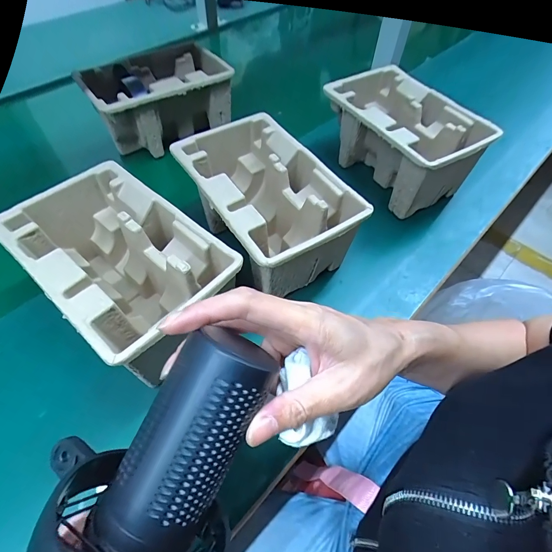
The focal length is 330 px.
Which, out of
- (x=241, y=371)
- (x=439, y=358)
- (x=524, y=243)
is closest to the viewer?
(x=241, y=371)

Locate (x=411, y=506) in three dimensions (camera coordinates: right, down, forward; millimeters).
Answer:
(78, 132, 190)

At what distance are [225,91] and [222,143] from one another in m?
0.174

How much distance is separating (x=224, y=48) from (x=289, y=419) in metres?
1.716

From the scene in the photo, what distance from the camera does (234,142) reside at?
45.2 cm

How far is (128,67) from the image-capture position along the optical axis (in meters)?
0.536

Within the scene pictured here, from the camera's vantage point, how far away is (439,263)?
46.0cm

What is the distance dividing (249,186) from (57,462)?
37.4 cm

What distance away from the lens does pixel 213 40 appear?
827 mm

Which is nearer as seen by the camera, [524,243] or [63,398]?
[63,398]

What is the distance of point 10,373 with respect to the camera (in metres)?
0.345

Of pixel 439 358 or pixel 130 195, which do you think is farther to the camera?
pixel 130 195

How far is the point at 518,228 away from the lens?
1.419 m

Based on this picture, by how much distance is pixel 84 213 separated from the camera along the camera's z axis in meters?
0.399

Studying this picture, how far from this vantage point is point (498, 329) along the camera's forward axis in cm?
29.8

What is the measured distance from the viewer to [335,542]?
0.416m

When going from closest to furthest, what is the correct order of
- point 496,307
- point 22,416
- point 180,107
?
point 22,416
point 180,107
point 496,307

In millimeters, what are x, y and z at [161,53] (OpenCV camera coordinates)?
(-186, -363, 538)

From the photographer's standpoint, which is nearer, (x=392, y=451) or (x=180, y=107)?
(x=392, y=451)

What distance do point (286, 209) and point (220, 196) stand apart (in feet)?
0.321

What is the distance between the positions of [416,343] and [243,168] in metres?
0.344

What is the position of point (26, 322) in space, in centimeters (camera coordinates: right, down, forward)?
(-27.2, 5.1, 36.0)

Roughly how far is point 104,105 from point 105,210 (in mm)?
174
